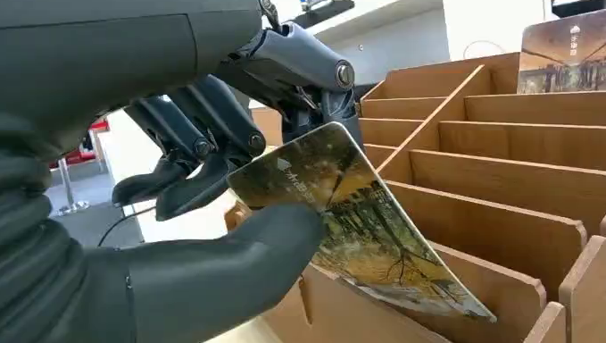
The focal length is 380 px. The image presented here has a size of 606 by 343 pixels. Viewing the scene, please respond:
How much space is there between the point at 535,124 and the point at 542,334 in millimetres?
100

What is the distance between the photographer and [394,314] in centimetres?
12.5

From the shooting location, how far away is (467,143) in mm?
193

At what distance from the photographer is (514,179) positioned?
0.488 ft

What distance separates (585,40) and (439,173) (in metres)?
0.094

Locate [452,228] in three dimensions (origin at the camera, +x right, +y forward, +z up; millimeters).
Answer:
(59, 149, -22)

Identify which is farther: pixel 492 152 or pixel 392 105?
pixel 392 105

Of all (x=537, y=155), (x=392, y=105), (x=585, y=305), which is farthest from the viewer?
(x=392, y=105)

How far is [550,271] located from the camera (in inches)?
4.77

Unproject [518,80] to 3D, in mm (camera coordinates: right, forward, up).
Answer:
(118, 202, 50)

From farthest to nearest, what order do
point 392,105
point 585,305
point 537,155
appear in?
point 392,105, point 537,155, point 585,305

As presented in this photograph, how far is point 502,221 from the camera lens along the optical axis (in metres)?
0.129

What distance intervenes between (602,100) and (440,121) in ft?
0.237

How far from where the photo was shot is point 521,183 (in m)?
0.147

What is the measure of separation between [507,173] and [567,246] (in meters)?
0.044

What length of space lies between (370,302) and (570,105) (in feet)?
0.408

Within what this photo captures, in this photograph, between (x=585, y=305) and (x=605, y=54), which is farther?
(x=605, y=54)

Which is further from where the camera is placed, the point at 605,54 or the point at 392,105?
the point at 392,105

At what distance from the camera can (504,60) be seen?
214 mm

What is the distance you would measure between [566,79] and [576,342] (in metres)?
0.133

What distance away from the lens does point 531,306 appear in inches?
3.98

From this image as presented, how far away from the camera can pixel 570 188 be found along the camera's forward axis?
13.0 cm

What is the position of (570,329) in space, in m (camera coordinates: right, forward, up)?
(0.073, 0.101, -0.043)
